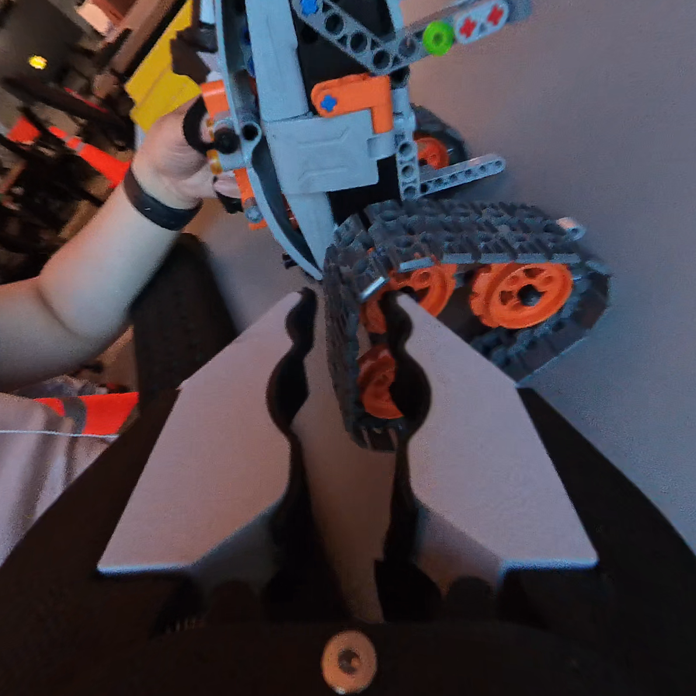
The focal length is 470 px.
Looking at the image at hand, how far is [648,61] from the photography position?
8.20 inches

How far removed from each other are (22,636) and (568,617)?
0.066 metres

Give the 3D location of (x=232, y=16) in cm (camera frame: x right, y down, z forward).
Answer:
(-3.4, -9.6, 13.4)

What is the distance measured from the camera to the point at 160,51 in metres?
0.647

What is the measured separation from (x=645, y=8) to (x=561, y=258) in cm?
18.2

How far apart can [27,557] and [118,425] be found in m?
1.371

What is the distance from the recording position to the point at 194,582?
0.211 feet

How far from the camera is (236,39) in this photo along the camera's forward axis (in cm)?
13.8

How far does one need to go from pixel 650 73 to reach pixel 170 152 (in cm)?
29.4

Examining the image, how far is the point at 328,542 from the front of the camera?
211 mm

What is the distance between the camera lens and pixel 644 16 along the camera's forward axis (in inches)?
8.73

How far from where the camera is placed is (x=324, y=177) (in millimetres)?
154

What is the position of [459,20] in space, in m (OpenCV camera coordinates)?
(0.030, -0.088, 0.124)

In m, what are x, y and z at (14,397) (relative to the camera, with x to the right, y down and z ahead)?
(-0.268, 0.039, 0.385)

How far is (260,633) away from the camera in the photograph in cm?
5.4

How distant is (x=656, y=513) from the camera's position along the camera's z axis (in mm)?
70

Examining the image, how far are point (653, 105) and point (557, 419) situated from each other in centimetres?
18.6
